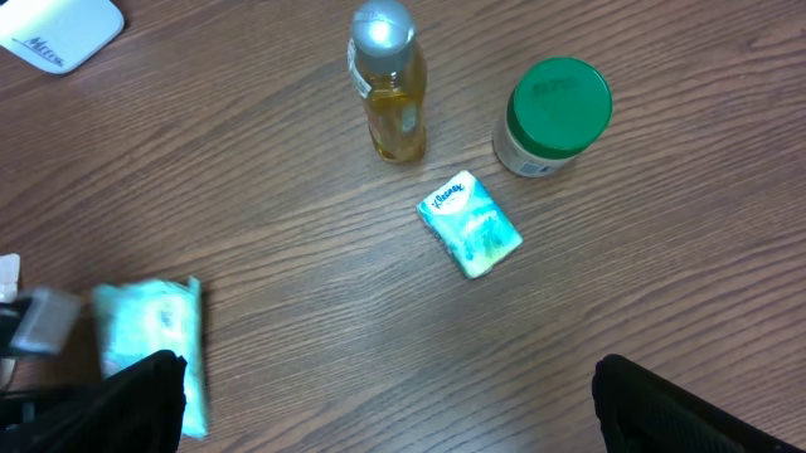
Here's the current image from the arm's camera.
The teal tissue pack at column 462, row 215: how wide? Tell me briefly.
Close to 7.2 centimetres.
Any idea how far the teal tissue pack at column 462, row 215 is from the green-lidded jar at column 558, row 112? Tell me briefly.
Roughly 10.1 centimetres.
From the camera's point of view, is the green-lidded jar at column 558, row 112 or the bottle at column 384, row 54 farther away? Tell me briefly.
That would be the green-lidded jar.
